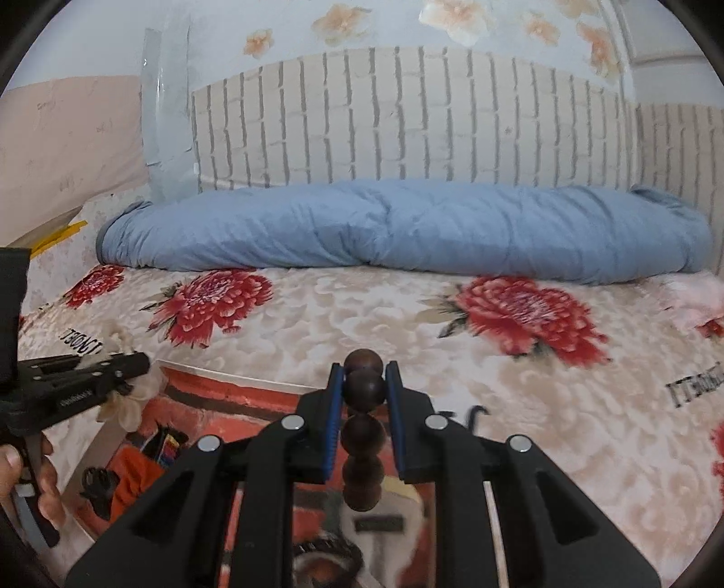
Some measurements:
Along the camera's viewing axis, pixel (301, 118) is 80.9 cm out.
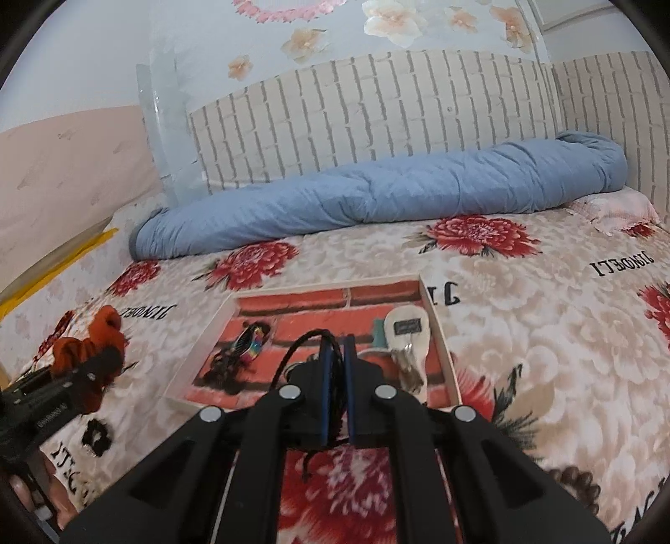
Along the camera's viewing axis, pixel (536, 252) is 41.4 cm out.
